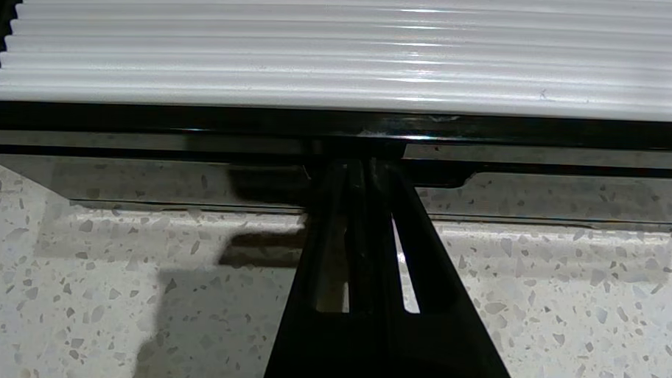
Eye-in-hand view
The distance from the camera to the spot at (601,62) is one hundred twenty-three millimetres.
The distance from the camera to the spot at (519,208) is one hundred fifty-nine millimetres.
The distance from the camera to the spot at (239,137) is one hundred fifteen millimetres.
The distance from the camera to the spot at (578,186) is one hundred thirty-seven millimetres.
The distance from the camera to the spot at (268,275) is one hundred seventy millimetres.
